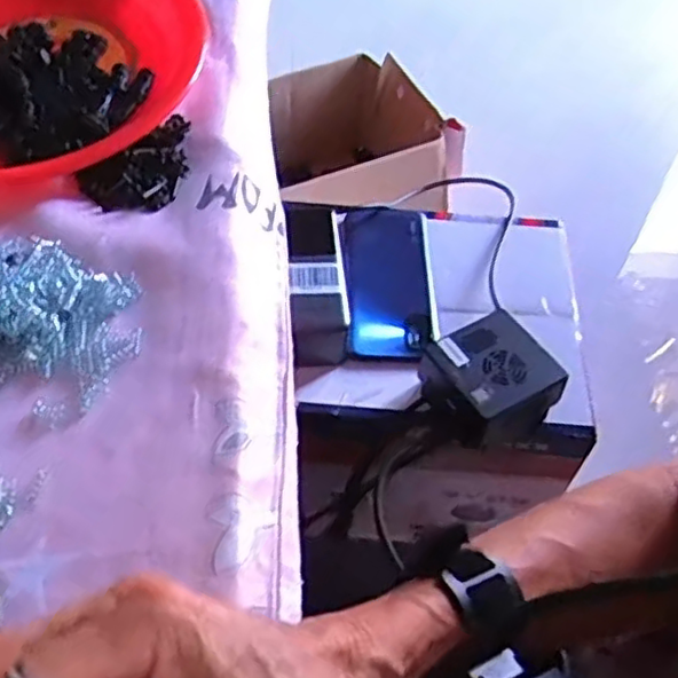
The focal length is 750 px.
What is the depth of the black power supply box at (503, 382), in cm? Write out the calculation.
Opposite edges: (442, 337), (534, 430)
True span ≈ 9.6 cm
Span in pixels = √((534 − 442)² + (430 − 337)²) = 131 px
Depth = focal length × true span ÷ span in pixels = 750 × 9.6 ÷ 131 = 55.0 cm
